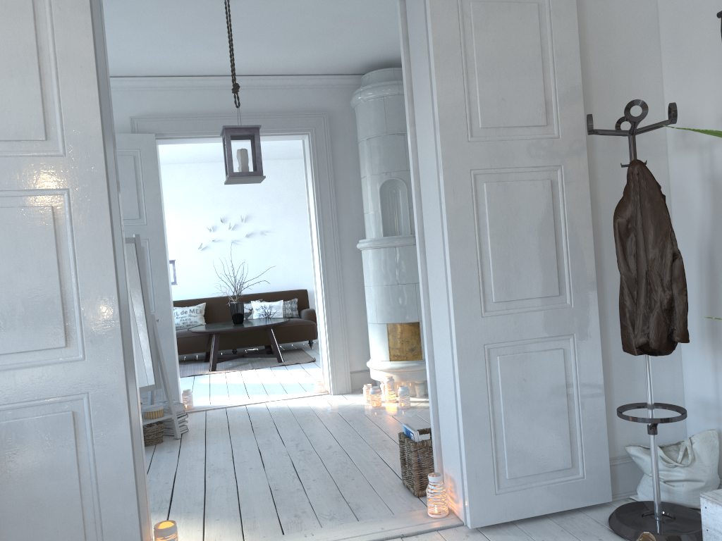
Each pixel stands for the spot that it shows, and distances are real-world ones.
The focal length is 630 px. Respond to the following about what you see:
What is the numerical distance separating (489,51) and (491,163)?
46 cm

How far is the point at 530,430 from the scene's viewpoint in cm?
262

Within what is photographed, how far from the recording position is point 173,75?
5.14 metres

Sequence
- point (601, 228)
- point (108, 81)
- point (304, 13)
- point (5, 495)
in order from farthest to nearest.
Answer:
point (304, 13)
point (601, 228)
point (108, 81)
point (5, 495)

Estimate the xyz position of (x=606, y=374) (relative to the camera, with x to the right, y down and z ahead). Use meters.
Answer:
(1.10, 0.41, 2.80)

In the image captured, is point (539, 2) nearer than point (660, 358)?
Yes

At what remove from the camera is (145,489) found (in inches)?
102

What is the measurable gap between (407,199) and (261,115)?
1.47m

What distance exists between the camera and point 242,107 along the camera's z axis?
539cm

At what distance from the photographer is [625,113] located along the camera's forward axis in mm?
2300

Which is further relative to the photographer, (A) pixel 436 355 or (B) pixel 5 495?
(A) pixel 436 355

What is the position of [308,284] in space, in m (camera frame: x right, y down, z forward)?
(-0.80, 0.03, 9.55)

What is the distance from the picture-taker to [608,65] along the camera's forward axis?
279cm

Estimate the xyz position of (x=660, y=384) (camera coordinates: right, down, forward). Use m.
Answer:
(1.37, 0.47, 2.87)

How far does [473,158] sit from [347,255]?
313cm

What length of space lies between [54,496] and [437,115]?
2.00m

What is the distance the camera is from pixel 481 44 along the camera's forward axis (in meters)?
2.55

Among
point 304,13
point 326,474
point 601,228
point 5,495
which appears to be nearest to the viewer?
point 5,495

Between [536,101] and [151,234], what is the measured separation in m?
3.52

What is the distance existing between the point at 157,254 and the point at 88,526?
3.21 meters

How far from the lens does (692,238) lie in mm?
2771

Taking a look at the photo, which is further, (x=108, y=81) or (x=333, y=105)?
(x=333, y=105)

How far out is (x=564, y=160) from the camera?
2.65 meters
